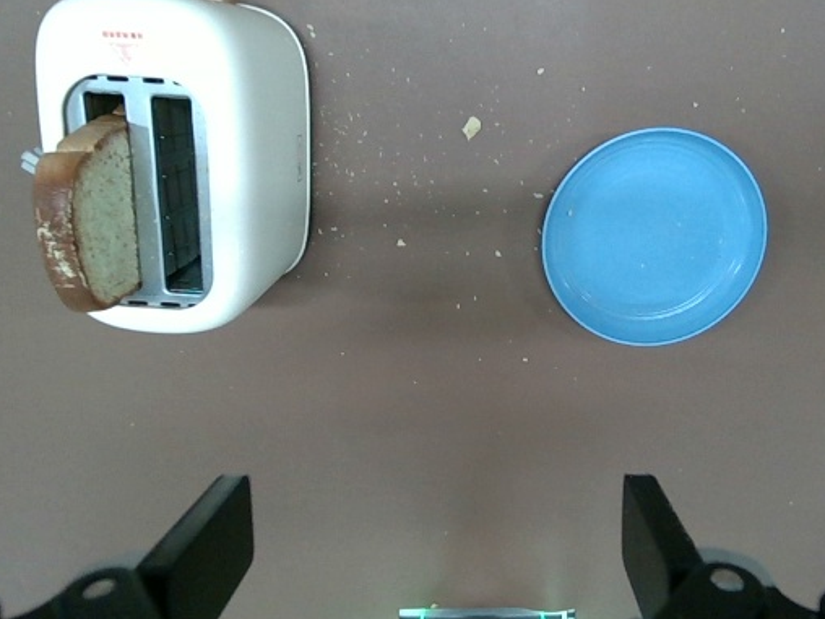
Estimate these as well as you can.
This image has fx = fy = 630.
Query: Tell the distance of the fingers tips to the toaster seen at column 247, row 147. [inches] Digits only.
Result: 12.0
